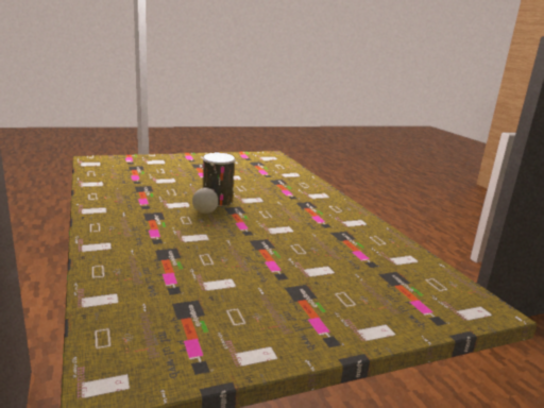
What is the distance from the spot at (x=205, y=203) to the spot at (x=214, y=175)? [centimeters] 7.8
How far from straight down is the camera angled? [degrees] 69
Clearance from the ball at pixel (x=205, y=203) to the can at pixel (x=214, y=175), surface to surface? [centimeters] 1.1
